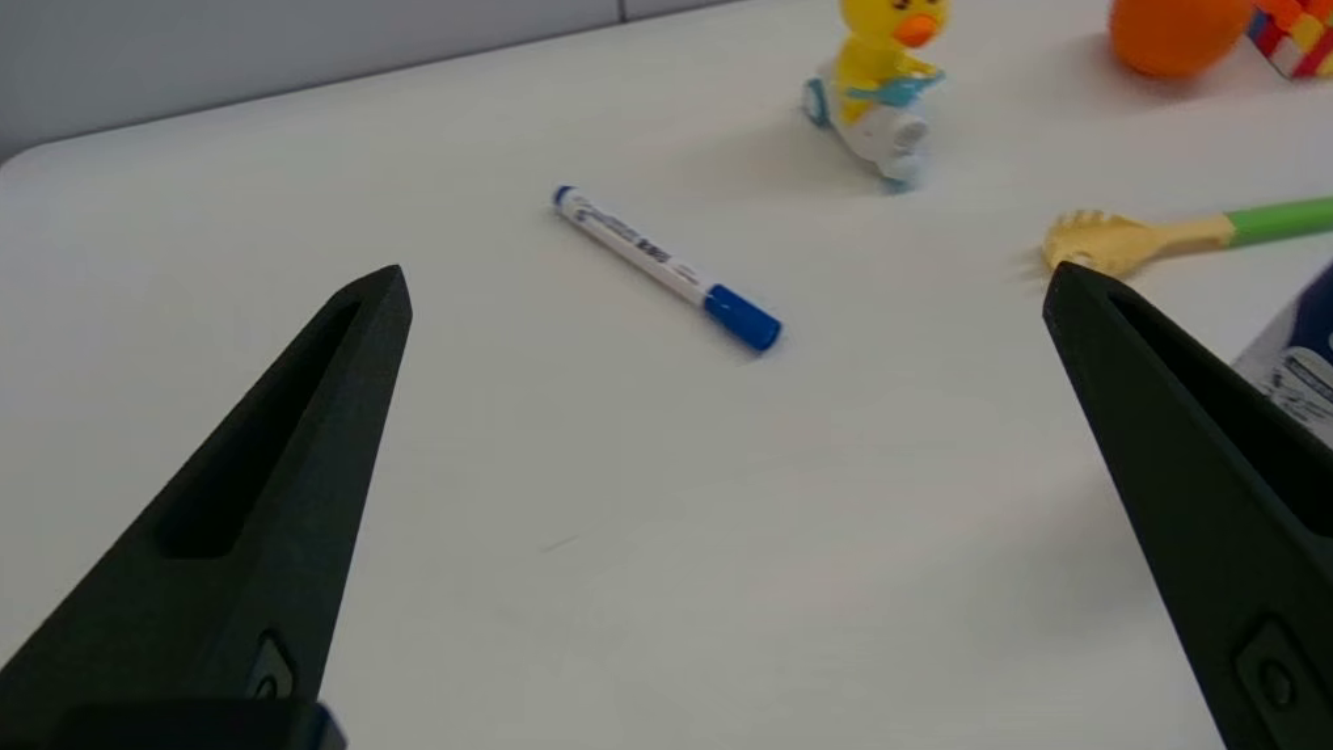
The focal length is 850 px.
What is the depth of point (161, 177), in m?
0.49
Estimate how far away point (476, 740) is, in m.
0.31
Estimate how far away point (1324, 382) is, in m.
0.28
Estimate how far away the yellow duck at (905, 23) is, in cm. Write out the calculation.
Physical size ~ 4.8 cm
Edge pixels: (843, 19), (943, 27)
Apparent size = sqrt((943 - 843)**2 + (27 - 19)**2) = 100 px
Depth = focal length * physical size / apparent size = 850 * 4.8 / 100 = 40.8 cm
